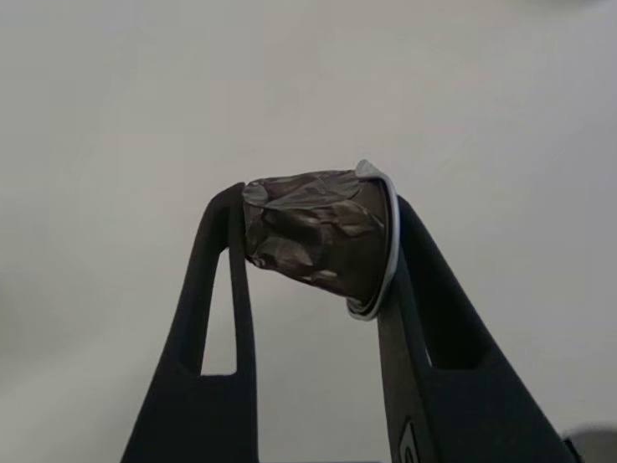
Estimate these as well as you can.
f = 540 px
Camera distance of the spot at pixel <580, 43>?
Maybe 32.5 centimeters.

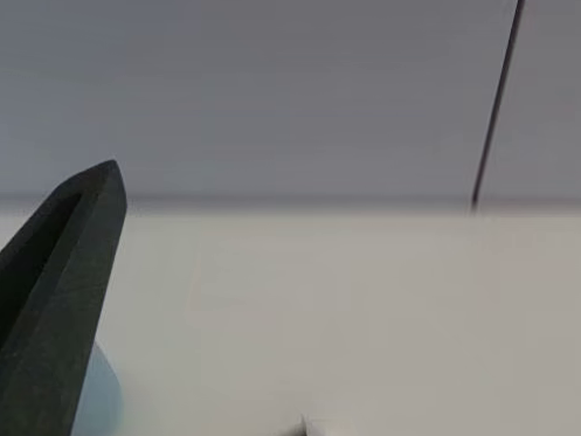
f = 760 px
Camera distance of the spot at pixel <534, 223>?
Maybe 52.6 centimeters.

